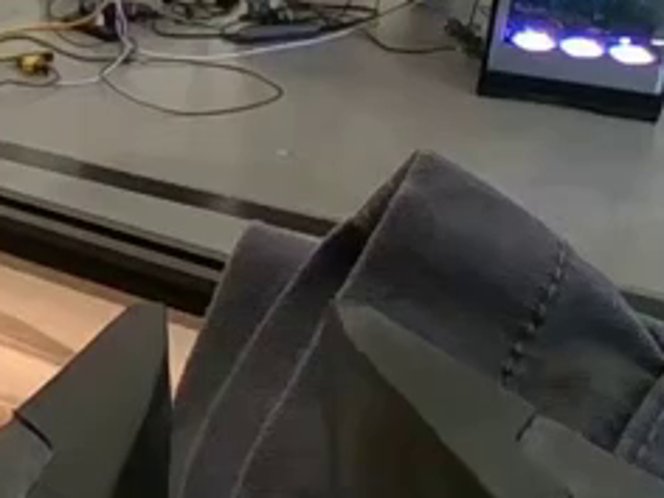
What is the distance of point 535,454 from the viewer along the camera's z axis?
74 mm

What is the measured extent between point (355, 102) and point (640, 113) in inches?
32.40

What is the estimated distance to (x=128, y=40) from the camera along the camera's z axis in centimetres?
285.6

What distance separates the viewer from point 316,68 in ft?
9.31

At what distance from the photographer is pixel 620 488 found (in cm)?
7.0

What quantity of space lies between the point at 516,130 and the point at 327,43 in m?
0.74

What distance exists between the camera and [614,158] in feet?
8.29

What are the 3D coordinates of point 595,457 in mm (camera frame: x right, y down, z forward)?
(19, 15, 73)

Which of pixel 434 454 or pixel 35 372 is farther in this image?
pixel 35 372

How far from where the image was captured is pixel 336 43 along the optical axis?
3.01 metres

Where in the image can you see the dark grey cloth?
(457, 341)

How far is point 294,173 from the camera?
2331mm

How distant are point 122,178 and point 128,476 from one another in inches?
86.80

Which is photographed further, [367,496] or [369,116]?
[369,116]

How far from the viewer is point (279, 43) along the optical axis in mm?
2971

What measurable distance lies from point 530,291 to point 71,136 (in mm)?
2322

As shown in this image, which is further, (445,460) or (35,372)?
(35,372)

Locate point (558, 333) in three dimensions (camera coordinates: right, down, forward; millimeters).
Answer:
(34, 13, 152)
